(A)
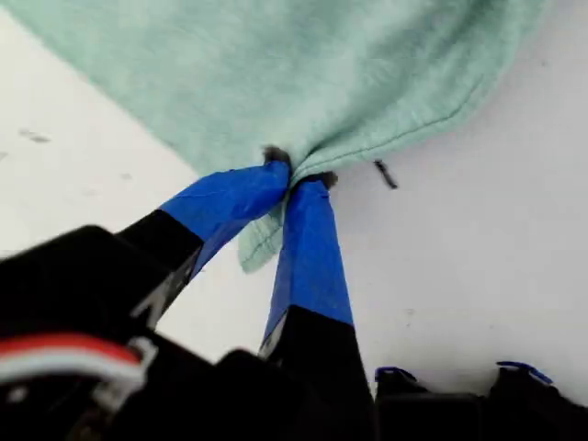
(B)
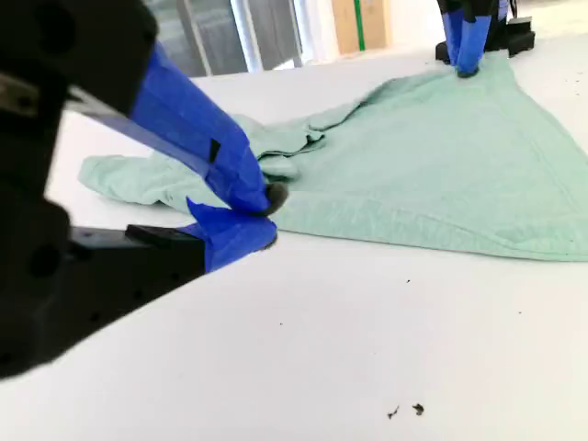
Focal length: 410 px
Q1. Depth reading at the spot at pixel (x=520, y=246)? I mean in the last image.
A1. 0.233 metres

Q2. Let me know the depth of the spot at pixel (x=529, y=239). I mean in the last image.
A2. 0.237 metres

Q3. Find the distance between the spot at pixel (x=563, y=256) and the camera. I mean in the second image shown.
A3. 0.220 metres

